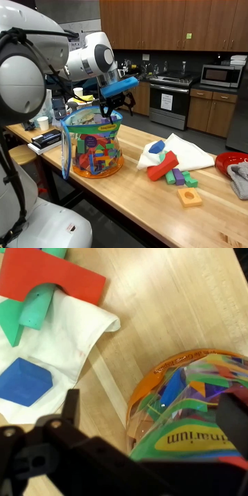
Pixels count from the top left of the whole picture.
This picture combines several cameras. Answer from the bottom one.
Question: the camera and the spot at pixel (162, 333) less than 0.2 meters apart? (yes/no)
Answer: No.

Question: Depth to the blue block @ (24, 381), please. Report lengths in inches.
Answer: 17.1 inches.

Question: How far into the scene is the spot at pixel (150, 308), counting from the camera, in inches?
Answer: Somewhere near 17.1 inches.

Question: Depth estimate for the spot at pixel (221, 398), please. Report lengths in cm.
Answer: Approximately 16.2 centimeters.

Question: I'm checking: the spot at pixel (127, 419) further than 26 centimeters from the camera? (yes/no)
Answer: Yes.

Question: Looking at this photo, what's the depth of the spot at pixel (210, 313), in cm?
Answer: It's roughly 42.2 centimeters from the lens.

